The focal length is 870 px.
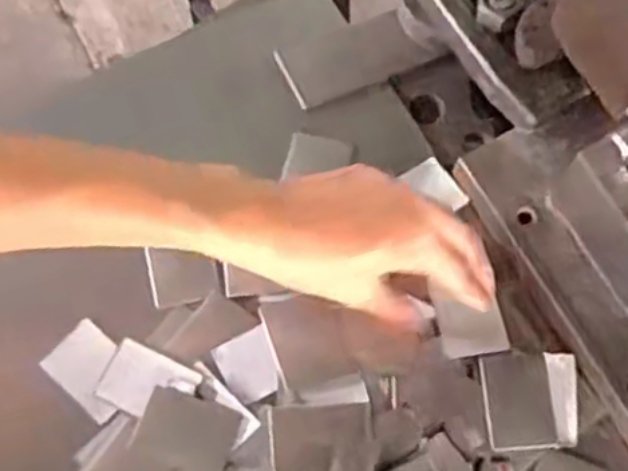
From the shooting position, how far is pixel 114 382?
44.5cm

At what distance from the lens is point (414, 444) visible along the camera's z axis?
398 millimetres

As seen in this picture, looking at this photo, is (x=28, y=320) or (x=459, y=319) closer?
(x=459, y=319)

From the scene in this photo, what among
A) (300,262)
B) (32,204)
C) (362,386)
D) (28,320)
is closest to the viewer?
(32,204)

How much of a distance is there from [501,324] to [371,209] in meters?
0.113

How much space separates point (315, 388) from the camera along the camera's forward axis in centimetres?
44.2

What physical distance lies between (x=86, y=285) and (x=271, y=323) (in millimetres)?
144

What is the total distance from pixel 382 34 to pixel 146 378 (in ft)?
0.817

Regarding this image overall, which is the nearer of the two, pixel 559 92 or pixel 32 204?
pixel 32 204

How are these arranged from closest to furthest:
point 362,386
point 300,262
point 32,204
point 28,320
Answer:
point 32,204
point 300,262
point 362,386
point 28,320

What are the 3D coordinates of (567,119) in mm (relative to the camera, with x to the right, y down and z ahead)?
(139, -63, 479)

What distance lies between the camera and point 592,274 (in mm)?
456

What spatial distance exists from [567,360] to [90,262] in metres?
0.288

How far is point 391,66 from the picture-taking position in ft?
1.717

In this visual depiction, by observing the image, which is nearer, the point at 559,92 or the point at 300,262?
the point at 300,262

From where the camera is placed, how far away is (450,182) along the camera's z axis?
498 millimetres

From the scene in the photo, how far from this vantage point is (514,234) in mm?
469

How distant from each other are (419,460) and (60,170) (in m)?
0.204

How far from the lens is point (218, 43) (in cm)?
52.4

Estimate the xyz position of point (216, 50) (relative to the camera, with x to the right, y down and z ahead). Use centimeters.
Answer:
(-5.7, -10.9, 52.3)

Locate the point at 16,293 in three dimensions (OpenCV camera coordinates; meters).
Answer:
(-0.177, 0.035, 0.522)

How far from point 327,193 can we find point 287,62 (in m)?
0.143

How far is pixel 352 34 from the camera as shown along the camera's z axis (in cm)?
53.6
